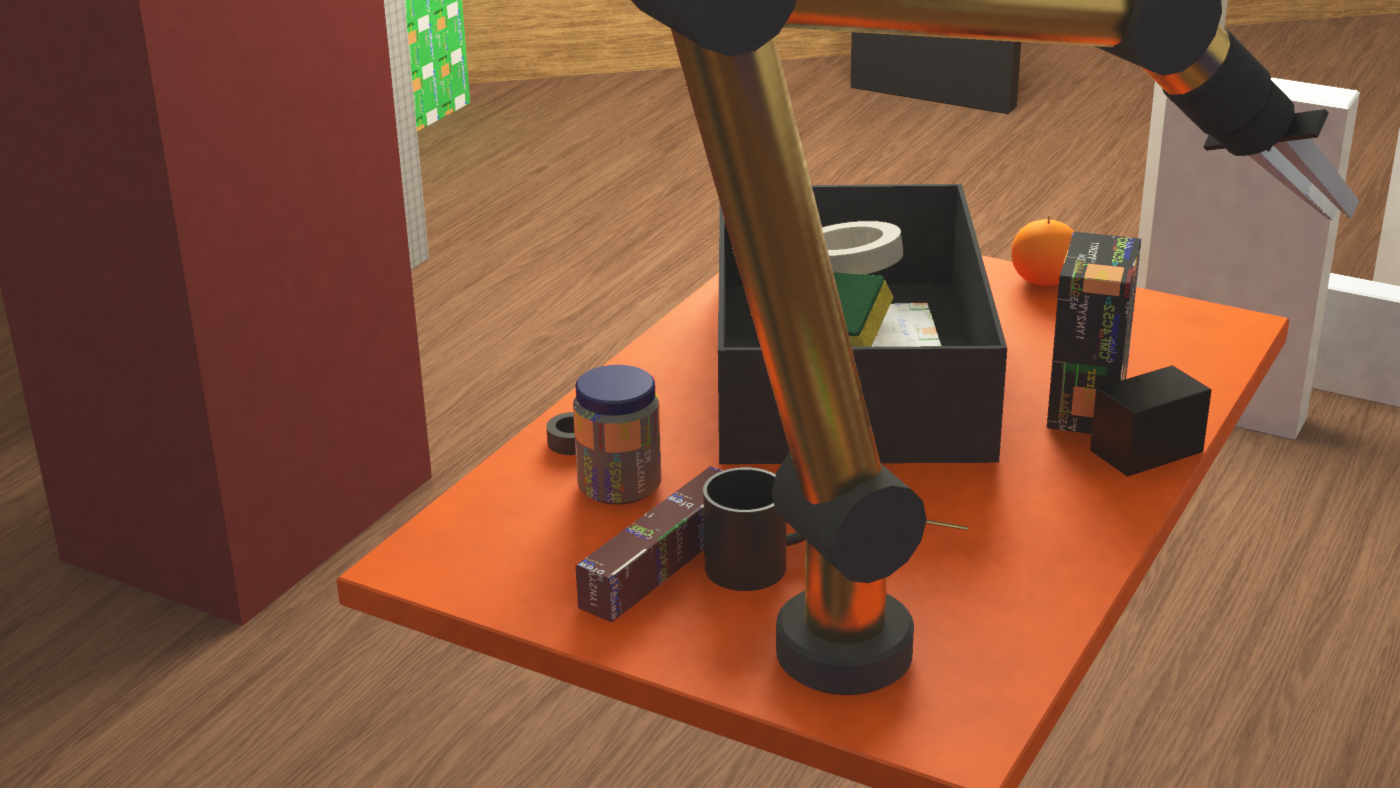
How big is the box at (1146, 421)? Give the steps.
Real span ≈ 11.2 cm
Edge pixels: (1091, 438), (1209, 403)
Span in the image = √((1209 − 1091)² + (438 − 403)²) = 123 px
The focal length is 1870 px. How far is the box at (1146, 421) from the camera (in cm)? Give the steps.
Depth = focal length × real span ÷ span in the image = 1870 × 11.2 ÷ 123 = 170.3 cm
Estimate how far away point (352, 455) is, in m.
3.199
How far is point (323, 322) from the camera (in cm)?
304.6
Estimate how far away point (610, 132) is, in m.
4.953
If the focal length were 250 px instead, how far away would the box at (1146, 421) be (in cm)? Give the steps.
Depth = focal length × real span ÷ span in the image = 250 × 11.2 ÷ 123 = 22.8 cm
